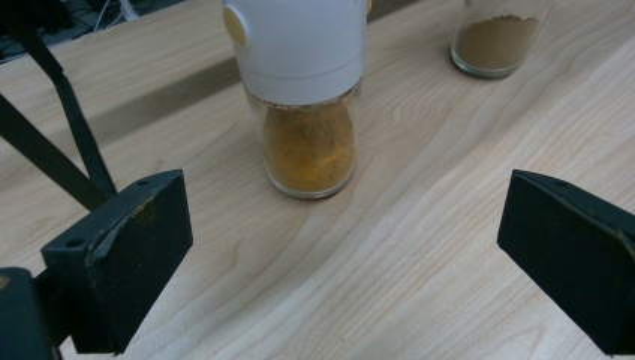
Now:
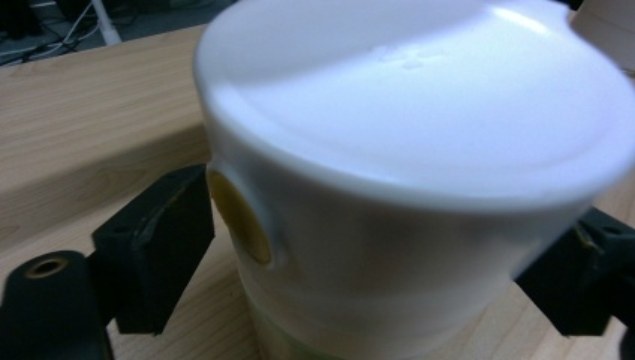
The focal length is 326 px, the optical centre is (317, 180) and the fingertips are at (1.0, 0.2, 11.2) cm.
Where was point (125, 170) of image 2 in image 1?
[173, 95]
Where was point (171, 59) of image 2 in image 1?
[196, 19]
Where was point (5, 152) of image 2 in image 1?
[95, 92]
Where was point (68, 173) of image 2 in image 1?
[137, 100]
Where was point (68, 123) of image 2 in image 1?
[129, 73]
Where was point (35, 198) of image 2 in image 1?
[120, 115]
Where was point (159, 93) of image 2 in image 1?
[189, 47]
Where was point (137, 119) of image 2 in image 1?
[176, 65]
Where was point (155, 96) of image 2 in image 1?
[186, 49]
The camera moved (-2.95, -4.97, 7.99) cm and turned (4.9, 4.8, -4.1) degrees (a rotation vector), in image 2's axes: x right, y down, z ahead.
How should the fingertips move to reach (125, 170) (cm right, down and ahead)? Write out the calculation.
Same point in image 1: (173, 95)
Lens distortion: small
Without the rotation = (173, 95) rotated by (-4.9, -4.8, 4.1) degrees = (148, 110)
Parallax in y = 110 - 170 = -60 px
Pixels from centre = 110 - 180 = -70 px
Depth = (focal length * move down - pixels from centre * move ahead) / parallax = (326 * (-4.97) - (-70) * 7.99) / (-60) = (-1620.22 - (-559.3)) / (-60) = -1060.92 / (-60) = 17.7 cm
Right of the camera ≈ -10.6 cm
Down from the camera ≈ -0.6 cm
From the fingertips = (right, down, depth) - fingertips = (-10.6, -0.6, 17.7) - (1.0, 0.2, 11.2) = (-11.6, -0.8, 6.5) cm
Would closing now pinch that exact spot? no
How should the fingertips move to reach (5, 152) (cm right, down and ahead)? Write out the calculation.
Same point in image 1: (95, 92)
Lens distortion: small
Without the rotation = (95, 92) rotated by (-4.9, -4.8, 4.1) degrees = (64, 100)
Parallax in x = 64 - 5 = 59 px
Pixels from centre = 64 - 317 = -253 px
Depth = (focal length * move right - pixels from centre * move ahead) / parallax = (326 * (-2.95) - (-253) * 7.99) / 59 = (-961.7 - (-2021.47)) / 59 = 1059.77 / 59 = 18.0 cm
Right of the camera ≈ -17.4 cm
Down from the camera ≈ -1.6 cm
From the fingertips = (right, down, depth) - fingertips = (-17.4, -1.6, 18.0) - (1.0, 0.2, 11.2) = (-18.4, -1.8, 6.8) cm
Would closing now pinch that exact spot? no
